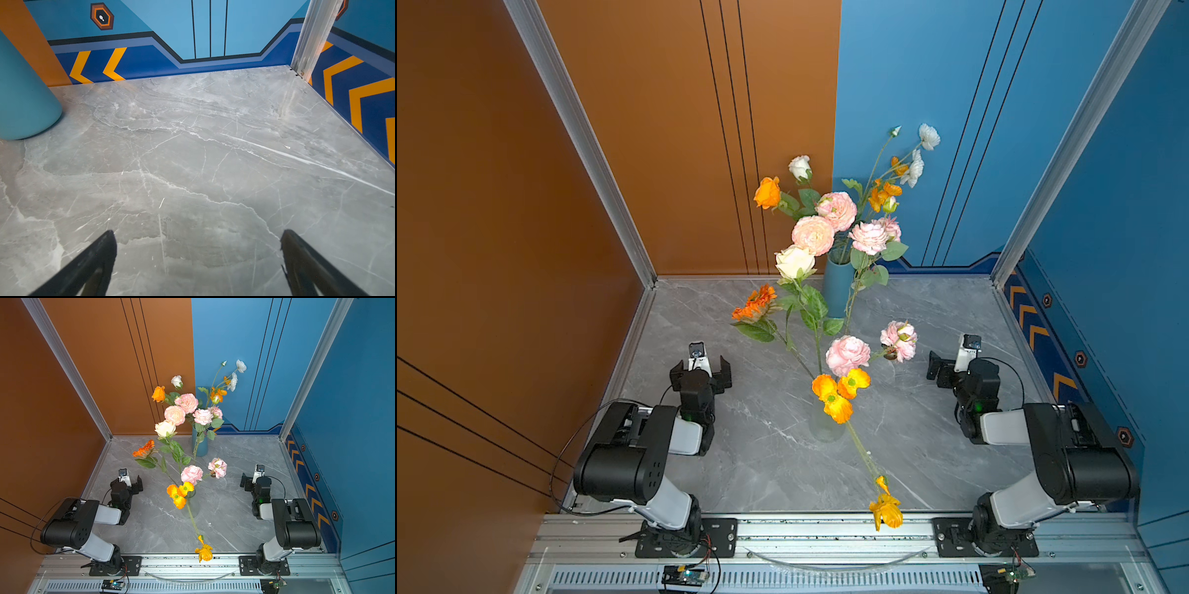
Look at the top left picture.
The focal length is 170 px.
[INFO] the blue vase @ x=11, y=89 z distance from camera (centimetres): 23.0
[INFO] lateral move to align with the blue vase @ x=11, y=89 (centimetres; count right as positive): -25.7
